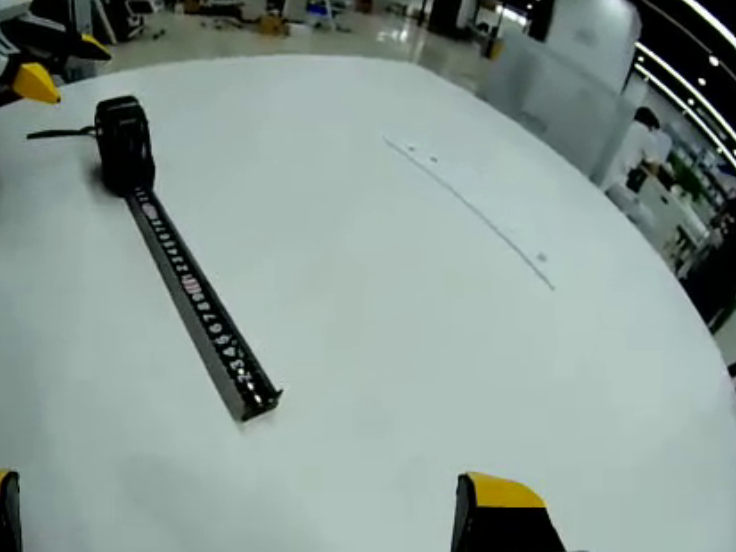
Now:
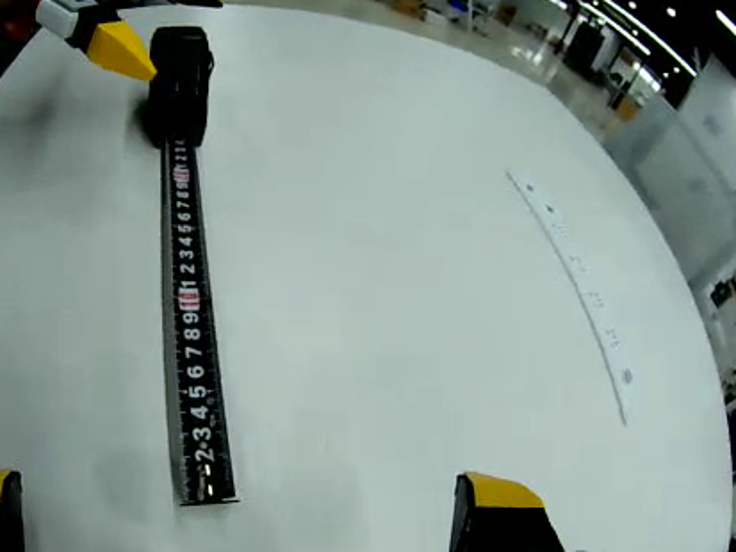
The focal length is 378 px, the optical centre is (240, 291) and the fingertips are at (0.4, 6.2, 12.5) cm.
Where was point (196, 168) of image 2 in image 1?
[159, 203]
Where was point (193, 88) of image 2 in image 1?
[140, 148]
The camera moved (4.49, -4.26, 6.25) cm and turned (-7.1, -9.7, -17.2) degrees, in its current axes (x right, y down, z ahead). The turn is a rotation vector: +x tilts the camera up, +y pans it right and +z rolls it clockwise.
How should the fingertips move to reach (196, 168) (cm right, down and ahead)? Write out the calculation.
In image 1: (159, 203)
Lens distortion: small
With the camera's turn undone = (159, 203) rotated by (7.1, 9.7, 17.2) degrees = (259, 143)
Shift in x = 259 − 196 = 63 px
Pixels from centre = 259 − 240 = 19 px
Depth = (focal length × move right − pixels from centre × move ahead) / shift = (378 × 4.49 − 19 × 6.25) / 63 = (1697.22 − 118.75) / 63 = 1578.47 / 63 = 25.1 cm
Right of the camera ≈ -3.0 cm
Down from the camera ≈ -8.6 cm
From the fingertips = (right, down, depth) − fingertips = (-3.0, -8.6, 25.1) − (0.4, 6.2, 12.5) = (-3.4, -14.8, 12.6) cm
Would the fingertips close on that exact spot? no
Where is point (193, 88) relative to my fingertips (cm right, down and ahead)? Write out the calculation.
In image 1: (140, 148)
Lens distortion: large, but it mostly cancels out here
With the camera's turn undone = (140, 148) rotated by (7.1, 9.7, 17.2) degrees = (257, 81)
Shift in x = 257 − 193 = 64 px
Pixels from centre = 257 − 240 = 17 px
Depth = (focal length × move right − pixels from centre × move ahead) / shift = (378 × 4.49 − 17 × 6.25) / 64 = (1697.22 − 106.25) / 64 = 1590.97 / 64 = 24.9 cm
Right of the camera ≈ -3.5 cm
Down from the camera ≈ -15.1 cm
From the fingertips = (right, down, depth) − fingertips = (-3.5, -15.1, 24.9) − (0.4, 6.2, 12.5) = (-3.9, -21.3, 12.4) cm
Would the fingertips close on that exact spot? no
